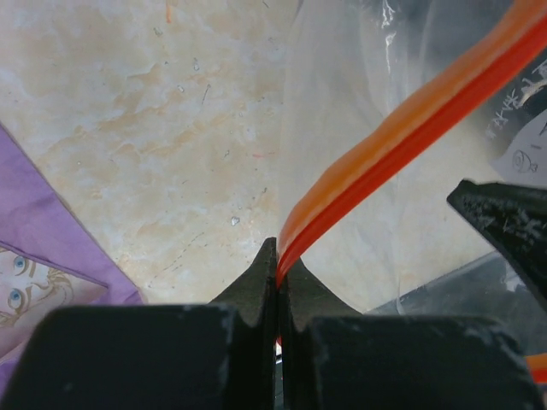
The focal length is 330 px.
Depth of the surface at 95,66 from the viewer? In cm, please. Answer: Maybe 26 centimetres.
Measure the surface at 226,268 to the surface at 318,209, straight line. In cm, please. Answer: Around 24 centimetres, point to point.
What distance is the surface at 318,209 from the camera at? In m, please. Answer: Somewhere near 0.10 metres.
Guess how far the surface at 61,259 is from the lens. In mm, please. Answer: Looks like 260 millimetres.
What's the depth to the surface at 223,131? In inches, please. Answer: Its depth is about 12 inches.
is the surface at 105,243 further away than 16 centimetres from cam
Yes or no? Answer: Yes
